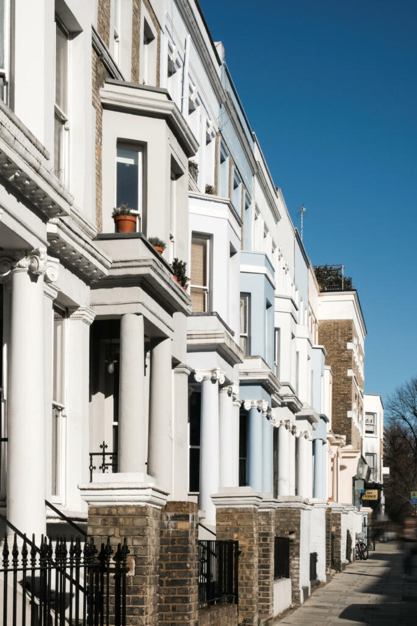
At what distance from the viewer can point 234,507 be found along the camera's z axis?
1540 centimetres

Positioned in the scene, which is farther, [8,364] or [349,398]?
[349,398]

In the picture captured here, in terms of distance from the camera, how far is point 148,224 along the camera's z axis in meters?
15.0

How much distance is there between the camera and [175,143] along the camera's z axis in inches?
628

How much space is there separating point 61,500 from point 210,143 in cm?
1460

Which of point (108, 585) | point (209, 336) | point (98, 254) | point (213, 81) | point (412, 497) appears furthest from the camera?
point (412, 497)

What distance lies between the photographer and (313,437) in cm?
4072

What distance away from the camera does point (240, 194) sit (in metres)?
28.6

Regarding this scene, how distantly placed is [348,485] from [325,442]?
17697 mm

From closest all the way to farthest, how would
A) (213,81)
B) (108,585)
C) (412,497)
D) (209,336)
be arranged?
1. (108,585)
2. (209,336)
3. (213,81)
4. (412,497)

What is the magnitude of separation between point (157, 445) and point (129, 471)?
161 cm

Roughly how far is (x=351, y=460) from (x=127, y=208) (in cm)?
4682

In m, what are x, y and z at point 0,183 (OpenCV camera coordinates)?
(-1.95, -1.22, 9.58)

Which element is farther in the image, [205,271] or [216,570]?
[205,271]

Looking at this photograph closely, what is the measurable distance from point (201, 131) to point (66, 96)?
10.8 meters

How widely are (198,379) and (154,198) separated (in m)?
5.78

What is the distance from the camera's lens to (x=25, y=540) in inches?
302

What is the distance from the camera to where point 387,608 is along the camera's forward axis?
20531 millimetres

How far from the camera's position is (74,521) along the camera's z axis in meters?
11.9

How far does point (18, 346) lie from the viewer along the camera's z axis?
33.0ft

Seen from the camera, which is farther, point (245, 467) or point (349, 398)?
point (349, 398)

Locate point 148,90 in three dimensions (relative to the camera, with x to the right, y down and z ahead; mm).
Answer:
(-898, -3297, 15141)

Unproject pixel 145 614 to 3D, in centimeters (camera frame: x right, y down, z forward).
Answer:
(-57, 270, 916)
